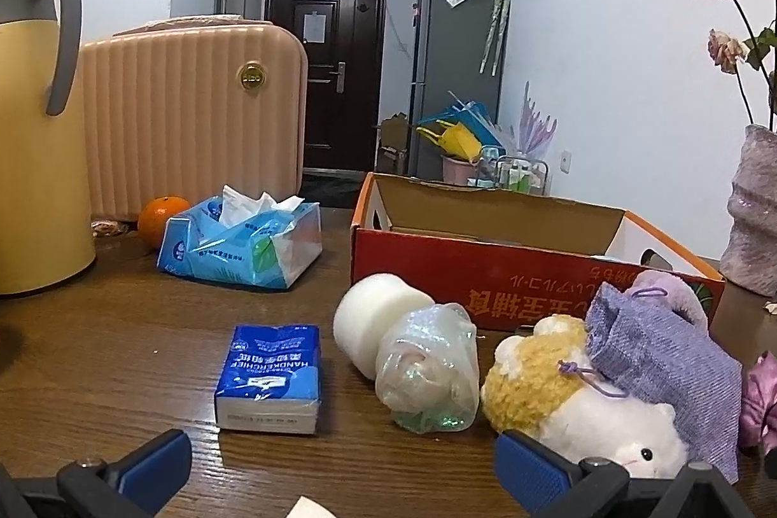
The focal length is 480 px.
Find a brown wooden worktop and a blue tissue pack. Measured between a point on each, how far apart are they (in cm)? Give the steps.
Brown wooden worktop: pixel (92, 324), depth ≈ 33.2 cm
Blue tissue pack: pixel (270, 379), depth ≈ 24.1 cm
Offset across the image ≈ 15.9 cm
Depth offset = 33.2 - 24.1 = 9.1 cm
Distance = sqrt(offset across the image^2 + depth offset^2) = sqrt(15.9^2 + 9.1^2) = 18.3 cm
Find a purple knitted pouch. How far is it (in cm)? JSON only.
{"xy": [664, 363], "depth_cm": 20.9}
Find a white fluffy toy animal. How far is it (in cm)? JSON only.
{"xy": [610, 426], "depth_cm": 19.1}
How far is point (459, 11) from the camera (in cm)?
247.0
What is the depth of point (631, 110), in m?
1.198
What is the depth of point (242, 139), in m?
0.478
